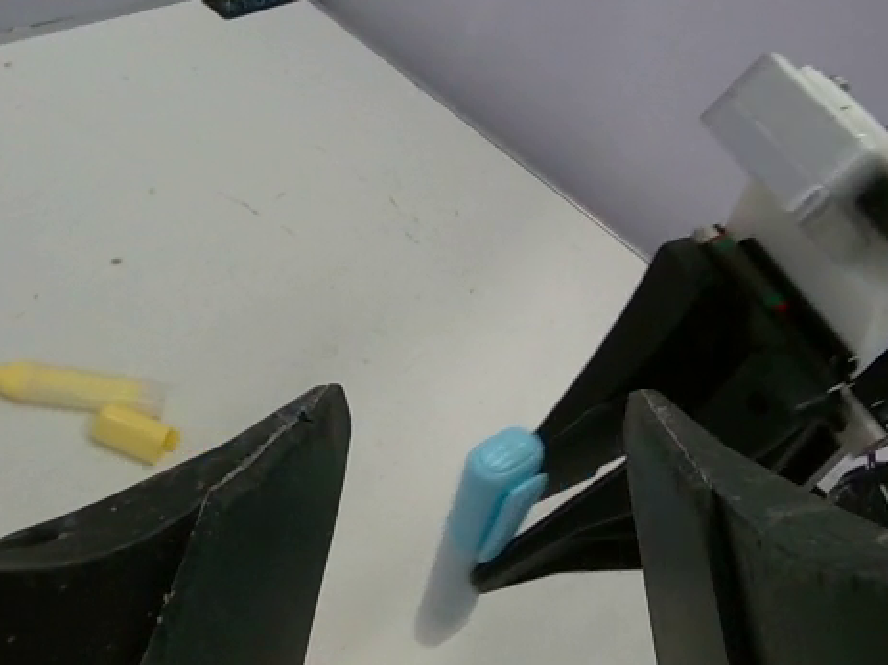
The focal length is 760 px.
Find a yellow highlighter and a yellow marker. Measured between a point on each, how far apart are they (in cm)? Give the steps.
Yellow highlighter: at (37, 384), depth ≈ 42.4 cm
Yellow marker: at (123, 428), depth ≈ 42.4 cm
Offset in the image plane ≈ 5.6 cm
Depth offset = 42.4 - 42.4 = 0.0 cm
Distance = √(offset in the image plane² + depth offset²) = √(5.6² + 0.0²) = 5.6 cm
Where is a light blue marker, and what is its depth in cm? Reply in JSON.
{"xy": [501, 483], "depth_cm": 20.4}
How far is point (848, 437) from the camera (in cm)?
19.8
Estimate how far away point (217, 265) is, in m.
0.541
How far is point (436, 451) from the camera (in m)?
0.523
